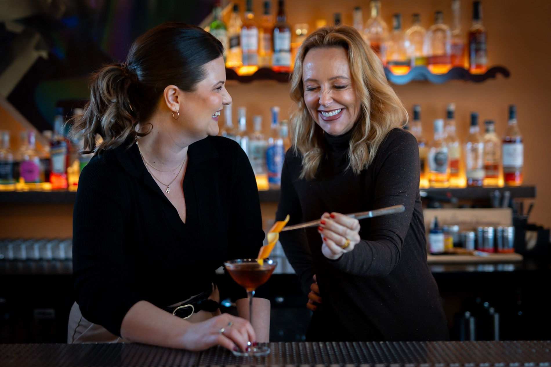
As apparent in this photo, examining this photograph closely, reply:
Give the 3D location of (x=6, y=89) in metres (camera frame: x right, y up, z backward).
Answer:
(-1.50, 0.52, -2.83)

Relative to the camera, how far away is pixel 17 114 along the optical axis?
2844mm

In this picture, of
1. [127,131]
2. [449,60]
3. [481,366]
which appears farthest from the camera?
[449,60]

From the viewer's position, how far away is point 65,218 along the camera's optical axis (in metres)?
2.93

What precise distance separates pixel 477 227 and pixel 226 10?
1783 mm

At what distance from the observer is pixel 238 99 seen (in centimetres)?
287

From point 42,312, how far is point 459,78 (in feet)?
7.62

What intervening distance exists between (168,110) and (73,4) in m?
1.80

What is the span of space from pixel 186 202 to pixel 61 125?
1.57 m

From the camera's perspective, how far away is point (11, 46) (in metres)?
2.83

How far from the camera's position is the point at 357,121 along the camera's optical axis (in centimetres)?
155

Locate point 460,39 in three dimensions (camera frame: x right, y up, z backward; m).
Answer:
(0.99, 0.76, -2.71)

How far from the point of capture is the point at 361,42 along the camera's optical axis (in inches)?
58.9

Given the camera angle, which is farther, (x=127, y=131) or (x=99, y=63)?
(x=99, y=63)

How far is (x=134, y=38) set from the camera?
2826 millimetres

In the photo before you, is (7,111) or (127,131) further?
(7,111)

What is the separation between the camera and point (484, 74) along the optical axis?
2586 millimetres

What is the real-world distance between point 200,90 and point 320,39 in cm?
40

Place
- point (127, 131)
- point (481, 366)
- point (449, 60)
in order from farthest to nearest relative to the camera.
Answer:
point (449, 60) > point (127, 131) > point (481, 366)

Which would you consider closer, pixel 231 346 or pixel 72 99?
pixel 231 346

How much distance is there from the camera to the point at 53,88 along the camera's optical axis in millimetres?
2836

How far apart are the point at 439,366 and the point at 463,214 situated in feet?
6.09

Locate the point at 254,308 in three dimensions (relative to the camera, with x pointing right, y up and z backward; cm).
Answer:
(-6, -35, -145)
